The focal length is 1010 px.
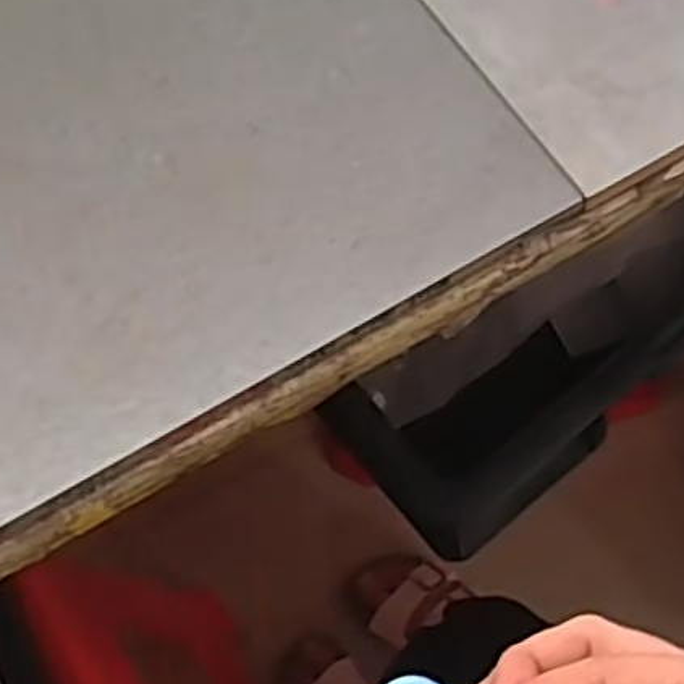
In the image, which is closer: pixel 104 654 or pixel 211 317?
pixel 211 317

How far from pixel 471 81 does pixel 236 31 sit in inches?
3.81

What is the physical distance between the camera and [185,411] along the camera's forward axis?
1.136 feet

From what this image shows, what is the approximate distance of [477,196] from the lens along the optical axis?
37.4cm

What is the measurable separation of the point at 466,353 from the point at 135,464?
0.329 metres

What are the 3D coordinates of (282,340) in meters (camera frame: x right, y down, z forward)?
(-0.020, 0.000, 0.355)

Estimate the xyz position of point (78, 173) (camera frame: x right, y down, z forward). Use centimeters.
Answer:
(-9.6, -6.2, 39.3)

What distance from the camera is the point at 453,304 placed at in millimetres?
368

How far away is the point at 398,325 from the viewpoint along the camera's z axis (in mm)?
363

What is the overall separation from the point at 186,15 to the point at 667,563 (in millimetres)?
793

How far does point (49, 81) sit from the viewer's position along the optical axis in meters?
0.413

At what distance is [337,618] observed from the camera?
103.8 cm

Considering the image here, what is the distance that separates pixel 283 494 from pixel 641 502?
14.58 inches

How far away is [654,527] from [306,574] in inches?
14.33

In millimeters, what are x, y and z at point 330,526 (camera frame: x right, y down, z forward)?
(-10, 195, 1061)

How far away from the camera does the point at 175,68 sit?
1.350 ft

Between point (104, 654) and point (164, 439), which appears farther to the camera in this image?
point (104, 654)

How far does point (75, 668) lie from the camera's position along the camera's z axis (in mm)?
596

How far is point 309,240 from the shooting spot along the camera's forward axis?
373 millimetres

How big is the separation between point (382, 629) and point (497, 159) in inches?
28.55
